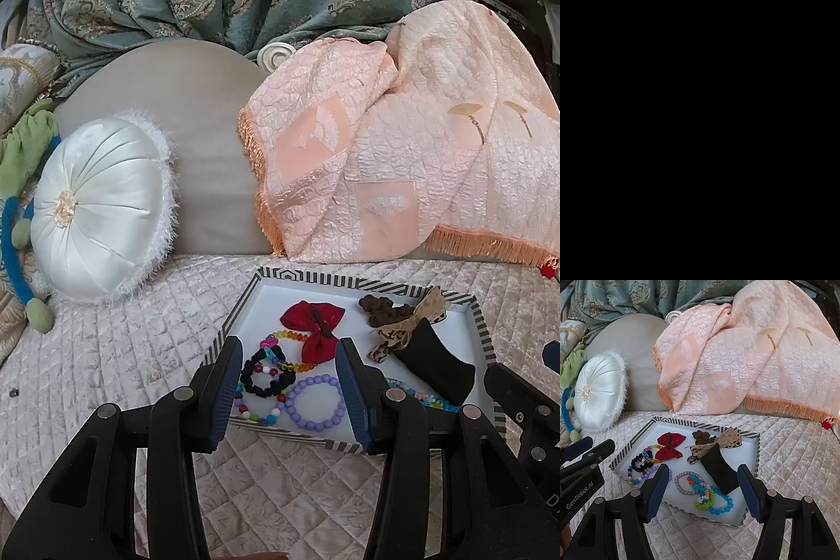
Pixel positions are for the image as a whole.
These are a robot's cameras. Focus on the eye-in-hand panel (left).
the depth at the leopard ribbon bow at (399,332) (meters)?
Looks like 0.277 meters.
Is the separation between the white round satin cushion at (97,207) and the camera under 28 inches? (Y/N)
Y.
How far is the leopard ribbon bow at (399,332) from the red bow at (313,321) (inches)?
It's about 4.3 inches.
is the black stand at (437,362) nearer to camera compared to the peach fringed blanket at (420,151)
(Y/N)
Y.
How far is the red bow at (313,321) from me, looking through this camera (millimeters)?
The red bow at (313,321) sits about 333 millimeters away.
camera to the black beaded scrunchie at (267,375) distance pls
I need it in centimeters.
That's 29.0 centimeters.
